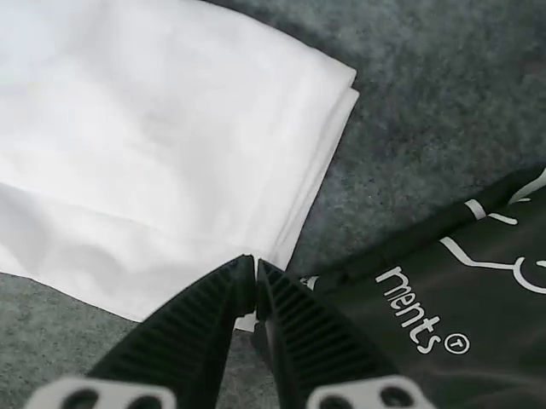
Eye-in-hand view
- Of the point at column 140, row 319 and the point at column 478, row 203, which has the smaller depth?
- the point at column 478, row 203
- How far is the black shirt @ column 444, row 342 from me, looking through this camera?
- 0.204 m
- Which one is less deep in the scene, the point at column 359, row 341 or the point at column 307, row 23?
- the point at column 359, row 341
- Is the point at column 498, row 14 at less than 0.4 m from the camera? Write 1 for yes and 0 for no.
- 1
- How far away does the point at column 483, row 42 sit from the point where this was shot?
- 0.161 m
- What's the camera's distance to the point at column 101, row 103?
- 0.169 m
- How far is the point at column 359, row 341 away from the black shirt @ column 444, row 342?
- 0.136 m
